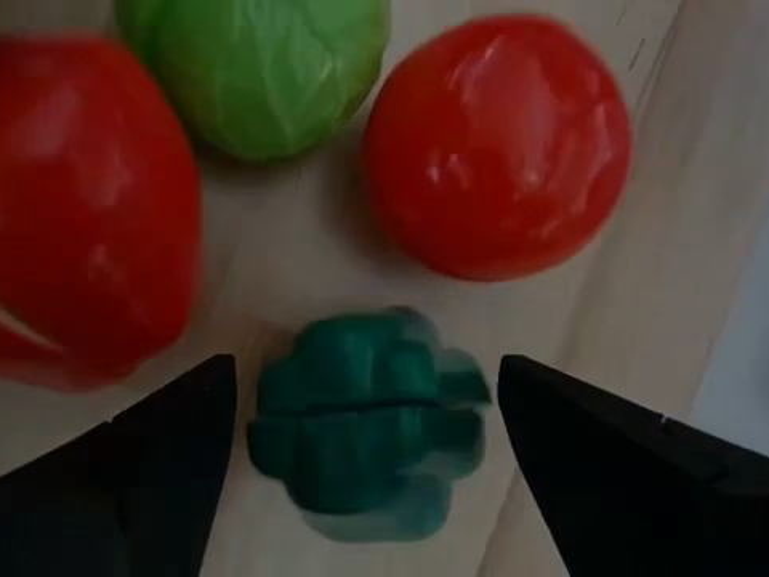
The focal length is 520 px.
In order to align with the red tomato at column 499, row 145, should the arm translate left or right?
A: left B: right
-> B
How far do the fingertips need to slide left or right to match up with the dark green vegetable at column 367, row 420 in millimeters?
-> Left 2 mm.
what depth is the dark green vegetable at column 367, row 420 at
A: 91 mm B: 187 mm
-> A
